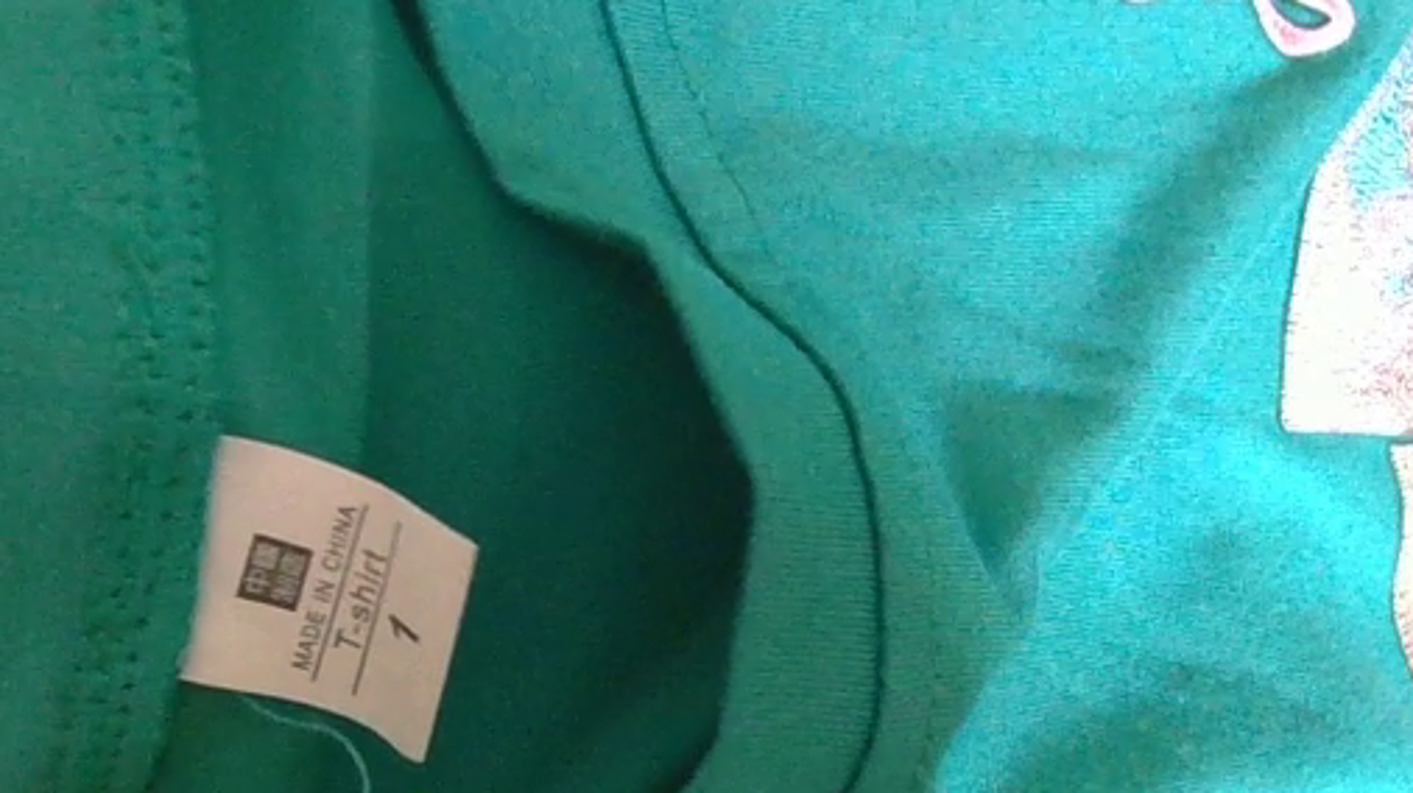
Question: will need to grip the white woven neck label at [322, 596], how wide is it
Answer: Side to side, the width of the white woven neck label at [322, 596] is about 2.1 cm.

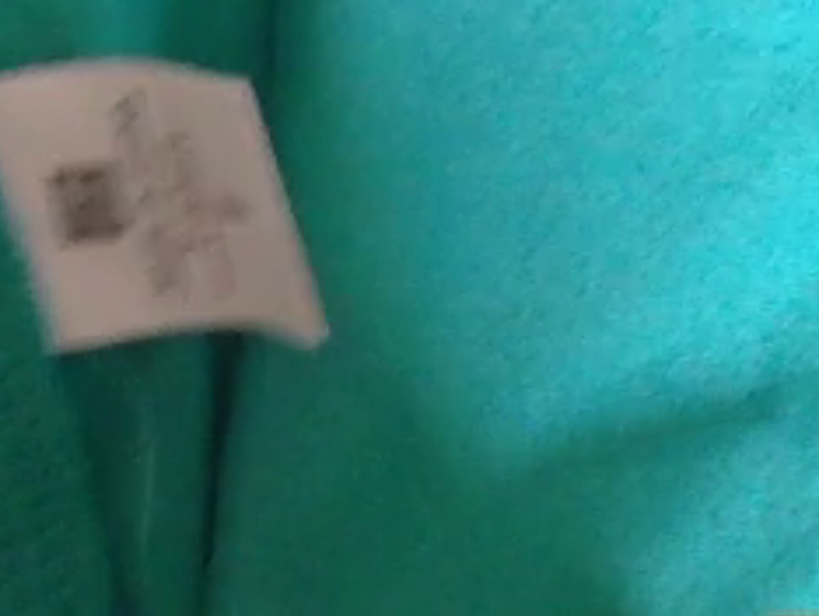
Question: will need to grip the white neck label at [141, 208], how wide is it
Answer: Side to side, the width of the white neck label at [141, 208] is about 1.9 cm.

